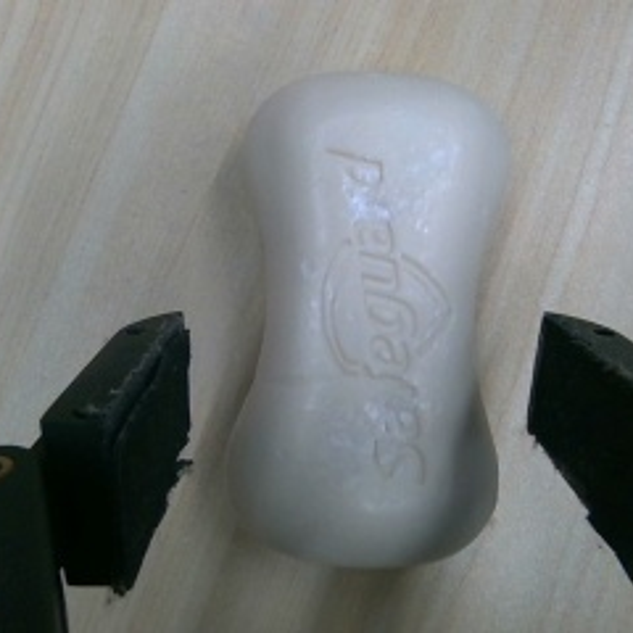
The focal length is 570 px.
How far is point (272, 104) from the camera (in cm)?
10.8
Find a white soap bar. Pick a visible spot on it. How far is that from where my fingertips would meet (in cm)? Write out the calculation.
Where the fingertips would meet: at (360, 354), depth ≈ 11.4 cm
White soap bar: at (362, 465), depth ≈ 9.7 cm
Forward = object depth - fingertip depth = 9.7 - 11.4 = -1.7 cm
Right of the fingertips ≈ -0.1 cm
Down from the fingertips ≈ 1.8 cm
Straight-line distance = √(forward² + right² + down²) = √((-1.7)² + (-0.1)² + 1.8²) = 2.5 cm
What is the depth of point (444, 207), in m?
0.100
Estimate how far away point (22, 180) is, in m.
0.131
